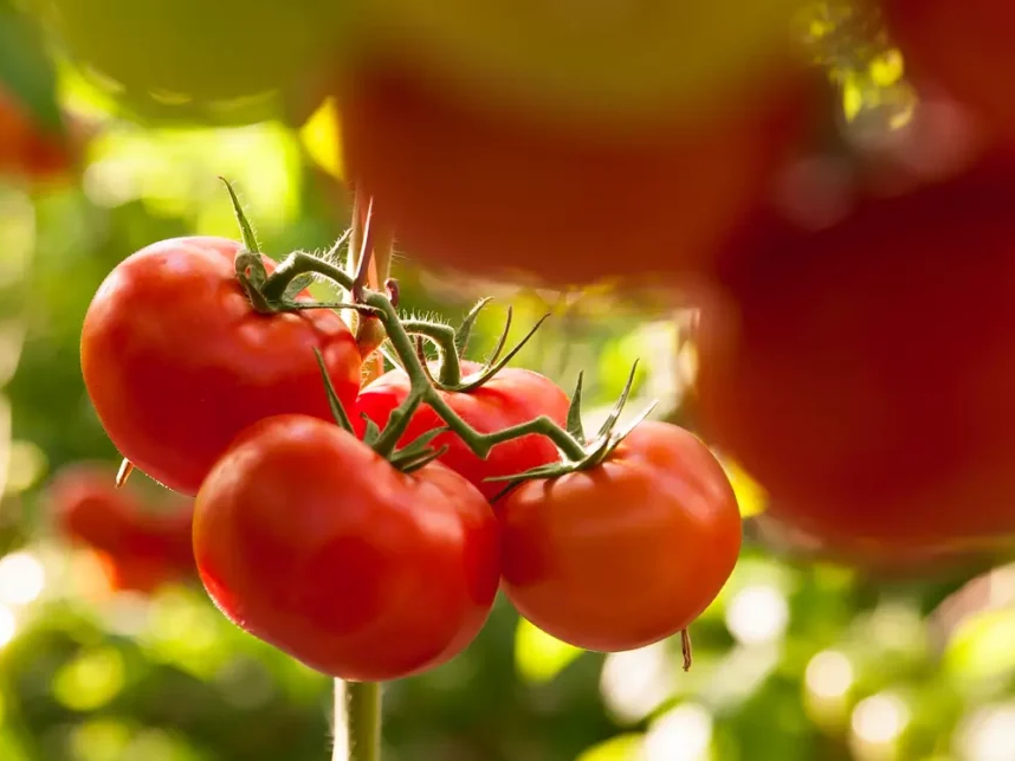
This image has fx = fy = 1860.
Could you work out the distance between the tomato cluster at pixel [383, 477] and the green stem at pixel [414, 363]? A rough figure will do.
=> Roughly 3 cm.
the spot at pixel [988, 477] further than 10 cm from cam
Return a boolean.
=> True
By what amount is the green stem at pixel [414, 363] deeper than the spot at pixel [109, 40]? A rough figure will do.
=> Roughly 22 cm.
